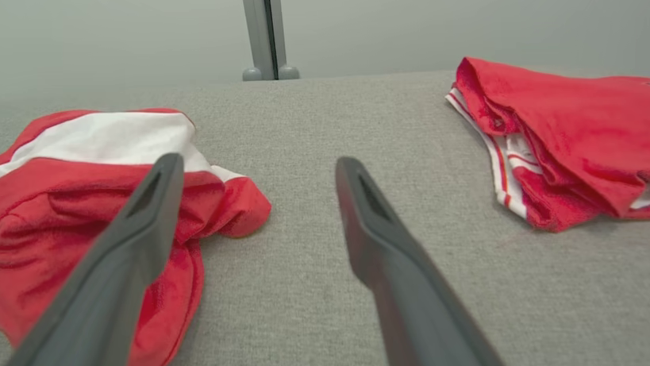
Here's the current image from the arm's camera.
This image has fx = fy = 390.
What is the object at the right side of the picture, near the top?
It is a folded piece of red fabric with white striped trim, probably a garment.
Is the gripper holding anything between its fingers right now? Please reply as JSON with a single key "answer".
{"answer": "no"}
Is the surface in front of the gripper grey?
Yes, it's grey.
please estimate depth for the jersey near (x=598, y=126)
29.2 cm.
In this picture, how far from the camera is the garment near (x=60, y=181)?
16.2 cm.
